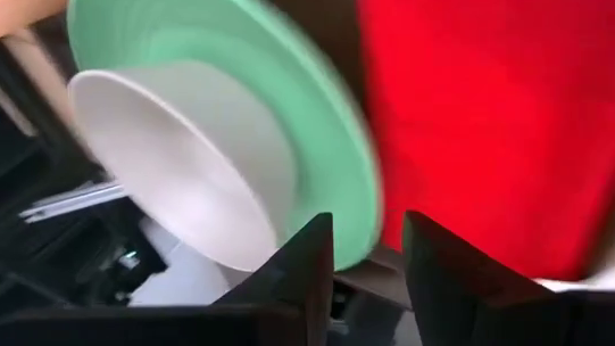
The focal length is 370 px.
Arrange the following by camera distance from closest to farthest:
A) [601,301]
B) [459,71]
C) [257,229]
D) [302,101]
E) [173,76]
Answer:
[601,301] < [459,71] < [173,76] < [302,101] < [257,229]

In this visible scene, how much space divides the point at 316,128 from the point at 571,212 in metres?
0.145

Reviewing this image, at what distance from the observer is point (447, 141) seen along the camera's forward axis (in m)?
0.193

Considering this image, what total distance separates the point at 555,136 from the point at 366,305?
241mm

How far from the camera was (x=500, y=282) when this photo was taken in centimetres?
6.1

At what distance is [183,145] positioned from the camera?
12.97 inches

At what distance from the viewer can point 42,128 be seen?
20.88 inches

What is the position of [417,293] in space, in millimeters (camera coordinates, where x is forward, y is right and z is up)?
(87, 26, -28)

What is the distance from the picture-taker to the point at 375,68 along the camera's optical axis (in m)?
0.186

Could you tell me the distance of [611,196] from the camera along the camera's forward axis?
0.158m

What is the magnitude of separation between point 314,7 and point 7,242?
1.837 ft

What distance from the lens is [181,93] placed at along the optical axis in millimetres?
195

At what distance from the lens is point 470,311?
6.1 centimetres

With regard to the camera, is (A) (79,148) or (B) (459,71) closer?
(B) (459,71)

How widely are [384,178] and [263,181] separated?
0.257 ft

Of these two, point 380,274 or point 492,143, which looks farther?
point 380,274

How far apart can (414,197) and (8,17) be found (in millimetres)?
282

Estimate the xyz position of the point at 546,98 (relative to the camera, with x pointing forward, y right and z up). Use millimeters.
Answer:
(148, 101, 32)

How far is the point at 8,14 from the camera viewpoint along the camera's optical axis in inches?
9.54

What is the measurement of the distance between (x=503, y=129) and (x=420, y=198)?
0.244 feet

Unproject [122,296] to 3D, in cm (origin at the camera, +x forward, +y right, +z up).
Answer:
(68.2, -32.8, -21.9)

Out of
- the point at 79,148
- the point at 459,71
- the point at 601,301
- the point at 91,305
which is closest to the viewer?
the point at 601,301

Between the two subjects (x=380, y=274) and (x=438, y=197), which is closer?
(x=438, y=197)
